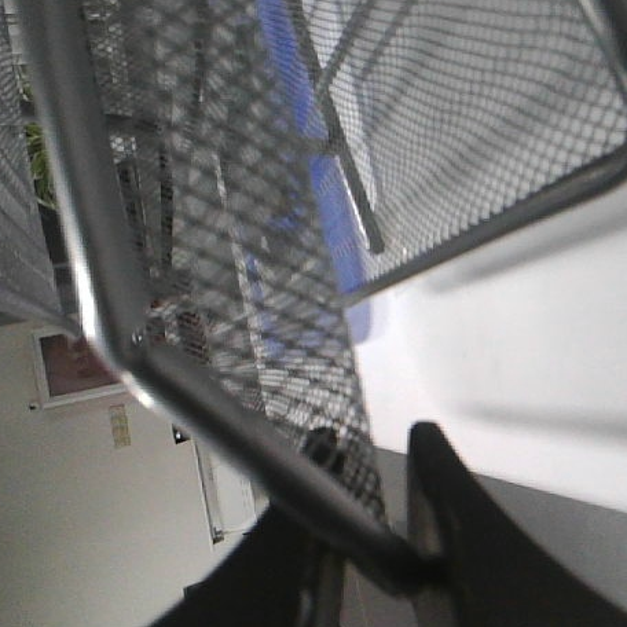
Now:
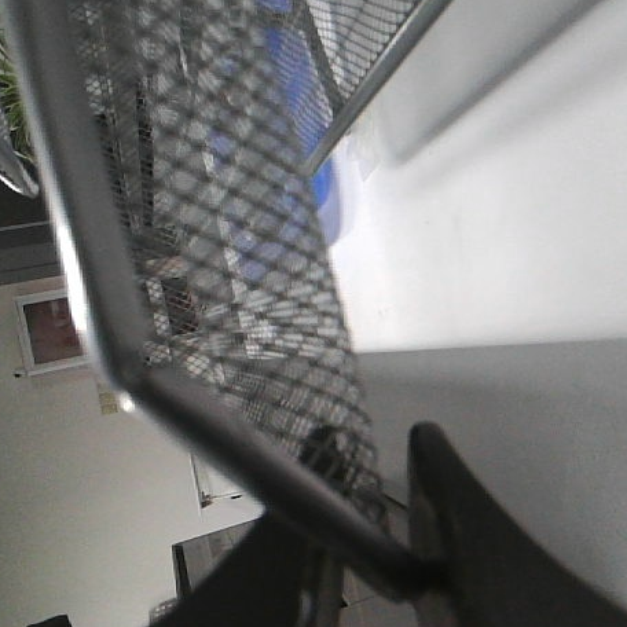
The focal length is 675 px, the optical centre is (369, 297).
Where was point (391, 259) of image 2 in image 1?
[424, 377]
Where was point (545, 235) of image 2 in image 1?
[593, 410]
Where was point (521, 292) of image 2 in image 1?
[566, 452]
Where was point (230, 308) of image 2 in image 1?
moved
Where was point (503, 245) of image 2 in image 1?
[547, 404]
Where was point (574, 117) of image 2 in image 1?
[626, 313]
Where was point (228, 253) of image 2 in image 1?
moved
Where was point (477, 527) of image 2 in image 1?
on the gripper
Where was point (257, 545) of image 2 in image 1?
on the gripper
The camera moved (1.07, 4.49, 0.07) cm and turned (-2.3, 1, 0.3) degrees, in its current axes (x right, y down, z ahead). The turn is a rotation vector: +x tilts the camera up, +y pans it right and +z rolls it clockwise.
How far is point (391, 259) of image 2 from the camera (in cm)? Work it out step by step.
Same point in image 1: (424, 377)
Lens distortion: small
Corrected for the turn = (424, 377) rotated by (2.3, -1, -0.3) degrees = (412, 349)
Parallax in y = 349 - 259 = 90 px
Pixels from centre = 349 - 297 = 52 px
Depth = (focal length · move down - pixels from centre · move ahead) / parallax = (675 · 4.49 - 52 · 0.07) / 90 = (3030.75 - 3.64) / 90 = 3027.11 / 90 = 33.6 cm
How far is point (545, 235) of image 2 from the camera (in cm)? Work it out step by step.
Same point in image 1: (593, 410)
Lens distortion: small
Corrected for the turn = (593, 410) rotated by (2.3, -1, -0.3) degrees = (579, 381)
Parallax in y = 381 - 235 = 146 px
Pixels from centre = 381 - 297 = 84 px
Depth = (focal length · move down - pixels from centre · move ahead) / parallax = (675 · 4.49 - 84 · 0.07) / 146 = (3030.75 - 5.88) / 146 = 3024.87 / 146 = 20.7 cm
